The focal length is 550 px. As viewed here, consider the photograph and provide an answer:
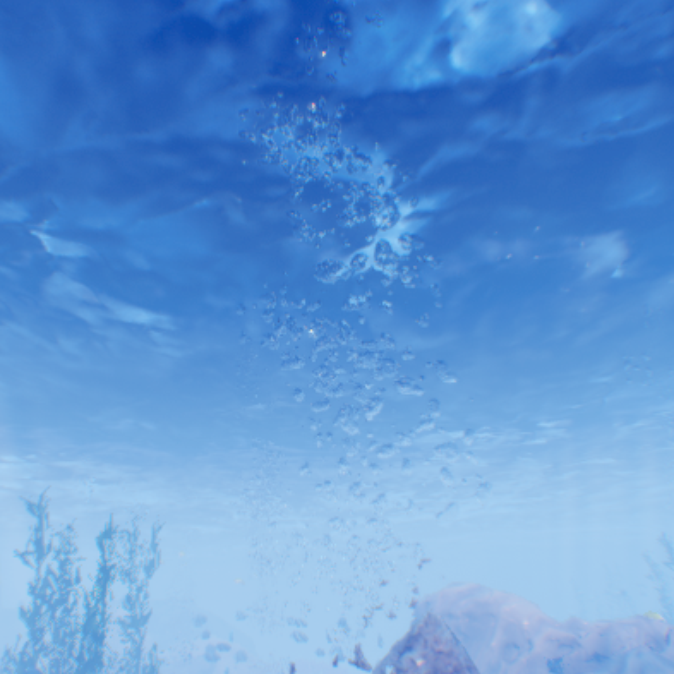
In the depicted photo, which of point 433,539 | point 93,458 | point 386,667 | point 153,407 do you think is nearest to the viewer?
point 386,667

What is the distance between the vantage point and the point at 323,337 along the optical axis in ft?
55.6

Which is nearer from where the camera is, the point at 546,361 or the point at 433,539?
the point at 546,361

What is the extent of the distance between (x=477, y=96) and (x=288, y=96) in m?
3.15

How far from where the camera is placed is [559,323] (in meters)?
17.2

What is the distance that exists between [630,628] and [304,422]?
545 inches

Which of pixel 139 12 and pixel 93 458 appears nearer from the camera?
pixel 139 12

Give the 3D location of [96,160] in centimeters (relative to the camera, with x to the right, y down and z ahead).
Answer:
(-443, -318, 1022)

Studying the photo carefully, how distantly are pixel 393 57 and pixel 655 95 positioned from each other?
4.65 m

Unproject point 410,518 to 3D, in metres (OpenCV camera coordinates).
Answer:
(6.81, 17.22, 50.27)

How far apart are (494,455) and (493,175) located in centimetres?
2274

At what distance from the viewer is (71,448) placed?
2527 cm

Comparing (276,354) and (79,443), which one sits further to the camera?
(79,443)

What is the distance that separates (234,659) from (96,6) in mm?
35214

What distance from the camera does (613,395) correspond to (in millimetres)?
23302

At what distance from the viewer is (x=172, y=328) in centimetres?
1583

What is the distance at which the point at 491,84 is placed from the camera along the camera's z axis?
9.58 metres

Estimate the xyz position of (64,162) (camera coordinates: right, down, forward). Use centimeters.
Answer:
(-503, -315, 1019)

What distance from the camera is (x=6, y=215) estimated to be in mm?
11251

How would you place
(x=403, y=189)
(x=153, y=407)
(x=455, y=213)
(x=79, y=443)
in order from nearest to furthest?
(x=403, y=189) < (x=455, y=213) < (x=153, y=407) < (x=79, y=443)

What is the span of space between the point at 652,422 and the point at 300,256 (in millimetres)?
22156

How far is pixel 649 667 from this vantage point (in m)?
12.9

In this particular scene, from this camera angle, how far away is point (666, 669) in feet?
42.1
